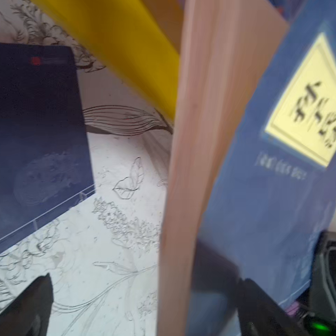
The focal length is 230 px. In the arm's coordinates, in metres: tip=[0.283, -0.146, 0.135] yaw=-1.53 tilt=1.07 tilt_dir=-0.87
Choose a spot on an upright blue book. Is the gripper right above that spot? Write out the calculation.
Upright blue book: at (274, 207)
Going straight down, the gripper lands at: (141, 293)
Error right in the picture ~ 0.035 m
Error up in the picture ~ 0.031 m
Picture right, in the arm's axes = (cos(yaw), sin(yaw)) = (cos(-1.53), sin(-1.53)) = (0.041, -0.999)
Picture up, in the arm's axes = (-sin(yaw), cos(yaw)) = (0.999, 0.041)
Move = error right * picture right + error up * picture up = 0.035 * (0.041, -0.999) + 0.031 * (0.999, 0.041) = (0.032, -0.034) m
Target = tip + move = (0.283, -0.146) + (0.032, -0.034) = (0.315, -0.180) m
Distance to move = sqrt(0.032**2 + (-0.034)**2) = 0.047 m
Lined up (within 0.02 m)? 0.047 >= 0.02, so no
